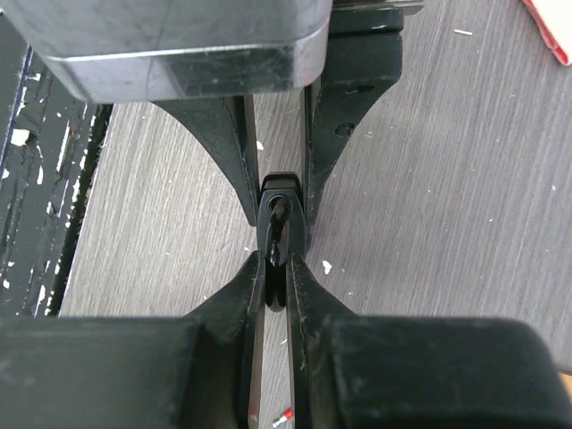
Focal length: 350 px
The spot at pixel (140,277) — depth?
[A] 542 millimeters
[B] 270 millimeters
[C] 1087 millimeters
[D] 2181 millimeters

[B]

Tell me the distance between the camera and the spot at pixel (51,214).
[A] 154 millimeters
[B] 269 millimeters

[B]

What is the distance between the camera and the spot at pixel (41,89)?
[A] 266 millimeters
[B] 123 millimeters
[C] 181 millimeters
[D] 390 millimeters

[A]

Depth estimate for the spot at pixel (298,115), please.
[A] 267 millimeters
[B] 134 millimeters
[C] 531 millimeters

[A]

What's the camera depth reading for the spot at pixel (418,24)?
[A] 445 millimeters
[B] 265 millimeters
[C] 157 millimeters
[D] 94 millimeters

[B]

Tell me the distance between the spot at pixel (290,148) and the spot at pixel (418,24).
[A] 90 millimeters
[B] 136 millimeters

[B]

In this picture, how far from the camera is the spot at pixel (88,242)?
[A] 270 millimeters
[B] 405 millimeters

[A]

